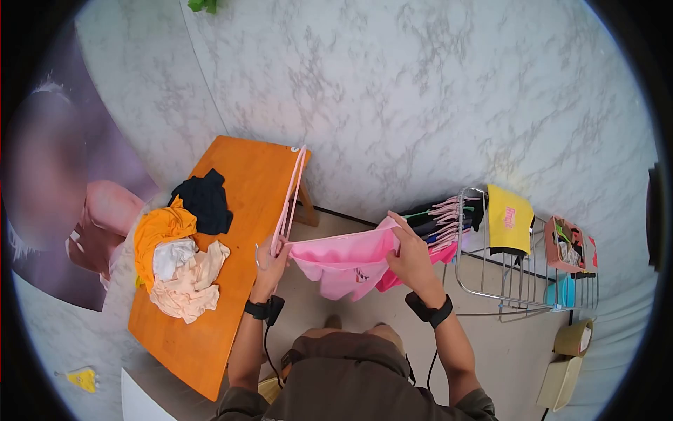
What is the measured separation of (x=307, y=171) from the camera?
1.275 m

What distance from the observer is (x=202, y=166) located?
0.900m

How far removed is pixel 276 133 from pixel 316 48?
0.540m

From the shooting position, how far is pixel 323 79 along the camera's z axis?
680 millimetres

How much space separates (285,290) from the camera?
4.773 ft

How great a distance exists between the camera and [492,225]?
0.709 metres

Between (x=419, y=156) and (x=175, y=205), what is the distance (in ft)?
3.652

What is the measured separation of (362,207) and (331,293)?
29.36 inches

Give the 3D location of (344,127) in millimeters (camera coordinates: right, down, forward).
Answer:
(35, -385, 872)

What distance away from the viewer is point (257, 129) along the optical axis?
40.43 inches

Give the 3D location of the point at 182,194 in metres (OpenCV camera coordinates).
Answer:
(-0.689, -0.103, 0.784)

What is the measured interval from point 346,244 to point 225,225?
0.546 m

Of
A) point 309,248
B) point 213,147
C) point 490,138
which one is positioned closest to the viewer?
point 309,248

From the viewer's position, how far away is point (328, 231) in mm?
1660

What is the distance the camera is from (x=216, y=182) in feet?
2.883

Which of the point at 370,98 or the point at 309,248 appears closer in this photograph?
the point at 309,248

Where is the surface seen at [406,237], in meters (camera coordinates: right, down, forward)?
(0.120, 0.035, 0.352)

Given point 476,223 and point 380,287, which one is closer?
point 476,223

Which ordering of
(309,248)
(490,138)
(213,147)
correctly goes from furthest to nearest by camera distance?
(213,147), (490,138), (309,248)

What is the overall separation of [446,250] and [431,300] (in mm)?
760

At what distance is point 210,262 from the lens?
68.3 centimetres

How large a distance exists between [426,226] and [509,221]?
1.267 ft

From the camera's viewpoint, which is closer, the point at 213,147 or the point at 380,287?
the point at 213,147
